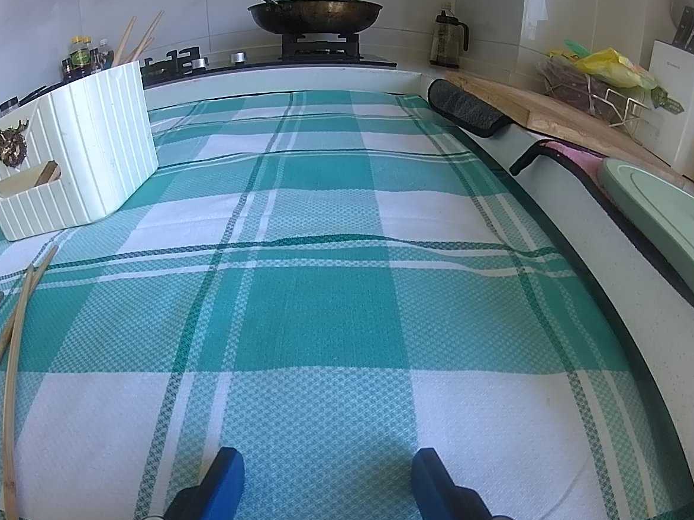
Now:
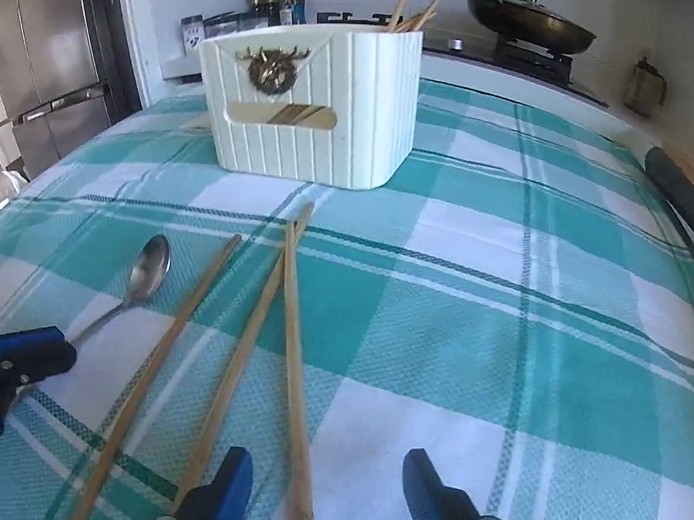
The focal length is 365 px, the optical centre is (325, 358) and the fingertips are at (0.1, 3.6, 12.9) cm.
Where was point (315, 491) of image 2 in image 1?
[20, 468]
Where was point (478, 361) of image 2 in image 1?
[154, 323]
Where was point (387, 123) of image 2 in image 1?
[101, 157]
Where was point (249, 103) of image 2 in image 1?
[6, 178]
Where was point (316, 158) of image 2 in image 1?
[59, 207]
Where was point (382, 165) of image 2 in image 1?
[111, 193]
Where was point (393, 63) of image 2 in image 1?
[91, 103]
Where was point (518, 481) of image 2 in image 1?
[184, 420]
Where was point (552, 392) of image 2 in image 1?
[233, 325]
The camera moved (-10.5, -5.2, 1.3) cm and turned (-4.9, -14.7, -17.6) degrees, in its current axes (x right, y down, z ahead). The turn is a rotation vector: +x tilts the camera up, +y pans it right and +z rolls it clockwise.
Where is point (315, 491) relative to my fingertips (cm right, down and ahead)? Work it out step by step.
Match in image 1: (20, 468)
Lens distortion: too large to triangulate
Estimated depth ≈ 13.5 cm
Right of the camera ≈ -0.4 cm
Down from the camera ≈ 5.2 cm
Offset = (right, down, depth) - fingertips = (-0.4, 5.2, 13.5) - (0.1, 3.6, 12.9) = (-0.5, 1.6, 0.6) cm
Between the fingers? maybe
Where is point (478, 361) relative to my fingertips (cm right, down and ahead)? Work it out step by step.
Match in image 1: (154, 323)
Lens distortion: too large to triangulate
Estimated depth ≈ 16.7 cm
Right of the camera ≈ 7.5 cm
Down from the camera ≈ 0.1 cm
Offset = (right, down, depth) - fingertips = (7.5, 0.1, 16.7) - (0.1, 3.6, 12.9) = (7.4, -3.5, 3.8) cm
Between the fingers? no
